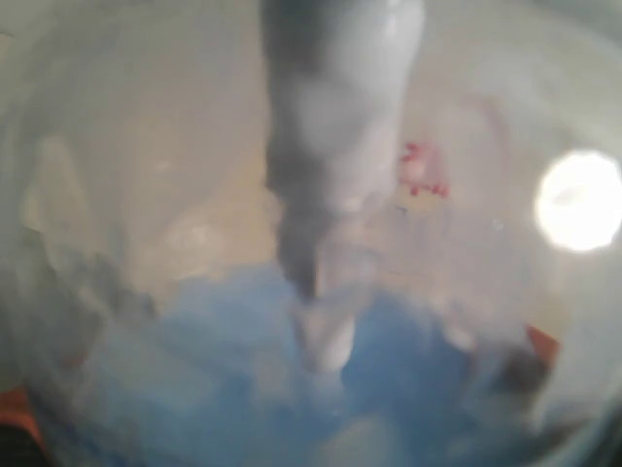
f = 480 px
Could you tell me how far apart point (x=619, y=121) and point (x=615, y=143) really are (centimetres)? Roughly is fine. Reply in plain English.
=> Approximately 2 cm.
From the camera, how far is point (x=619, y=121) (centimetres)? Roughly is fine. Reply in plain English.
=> It's roughly 37 cm from the lens.
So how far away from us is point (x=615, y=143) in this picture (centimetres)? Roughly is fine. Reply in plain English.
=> Around 37 cm.
